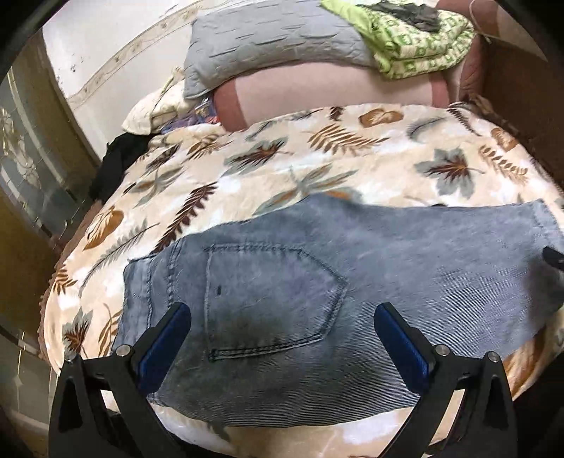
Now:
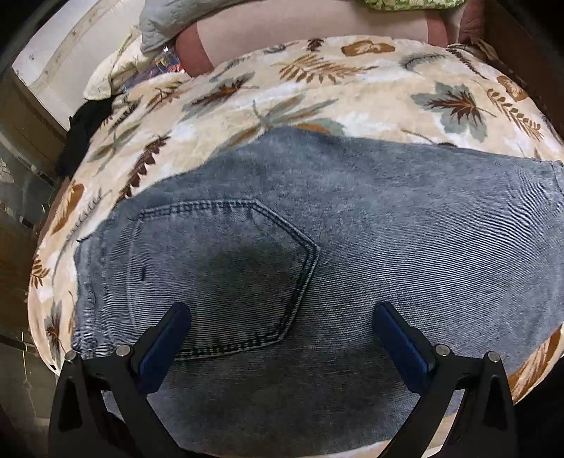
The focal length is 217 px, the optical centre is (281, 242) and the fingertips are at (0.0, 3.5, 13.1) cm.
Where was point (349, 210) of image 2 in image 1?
[368, 255]
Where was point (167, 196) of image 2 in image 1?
[234, 237]
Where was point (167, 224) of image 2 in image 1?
[237, 257]
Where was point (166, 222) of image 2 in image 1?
[235, 256]
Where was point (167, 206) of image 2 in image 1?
[235, 244]
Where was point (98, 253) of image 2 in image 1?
[163, 272]
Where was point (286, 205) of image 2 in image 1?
[325, 251]
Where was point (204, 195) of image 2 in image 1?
[265, 240]
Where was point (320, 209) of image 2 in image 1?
[349, 255]
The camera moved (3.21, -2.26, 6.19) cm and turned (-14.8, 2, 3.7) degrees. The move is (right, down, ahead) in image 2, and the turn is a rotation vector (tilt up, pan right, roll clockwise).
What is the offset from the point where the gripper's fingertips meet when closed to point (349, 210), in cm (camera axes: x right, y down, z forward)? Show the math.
Same point in image 1: (368, 255)
Lens distortion: too large to triangulate
Estimated depth ≈ 14.1 cm
Right of the camera ≈ 4.6 cm
Down from the camera ≈ -2.2 cm
Offset = (right, down, depth) − fingertips = (4.6, -2.2, 14.1) − (0.0, 3.5, 13.1) = (4.6, -5.7, 1.0) cm
Is that point where the fingertips would close? no
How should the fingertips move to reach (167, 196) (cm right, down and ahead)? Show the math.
Same point in image 1: (234, 237)
Lens distortion: too large to triangulate
Estimated depth ≈ 15.6 cm
Right of the camera ≈ -9.2 cm
Down from the camera ≈ -3.7 cm
Offset = (right, down, depth) − fingertips = (-9.2, -3.7, 15.6) − (0.0, 3.5, 13.1) = (-9.2, -7.2, 2.5) cm
Is that point where the fingertips would close? no
